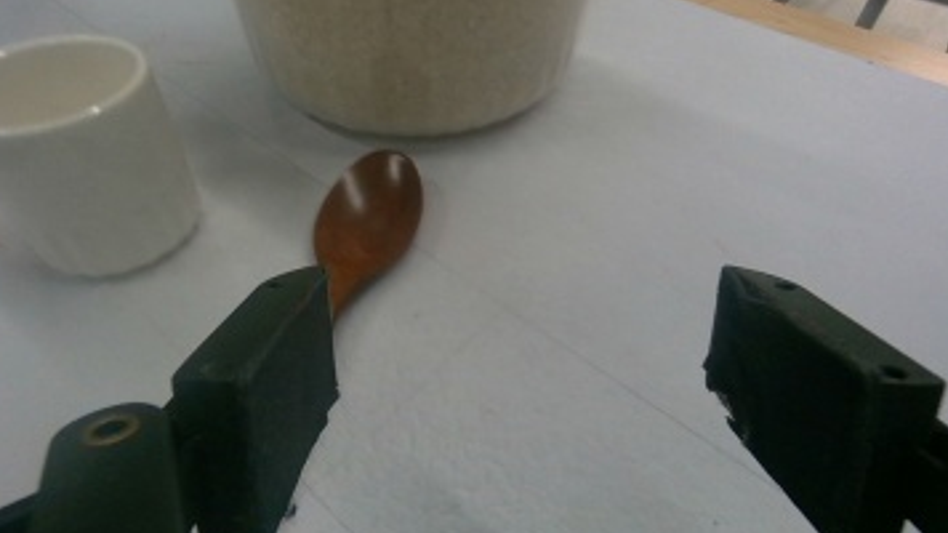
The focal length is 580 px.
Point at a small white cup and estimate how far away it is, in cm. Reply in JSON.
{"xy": [70, 118], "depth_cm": 17.4}
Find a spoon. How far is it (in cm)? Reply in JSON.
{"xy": [366, 222], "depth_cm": 23.0}
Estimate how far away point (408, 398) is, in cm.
19.2
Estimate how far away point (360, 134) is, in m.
0.289
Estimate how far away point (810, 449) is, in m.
0.076
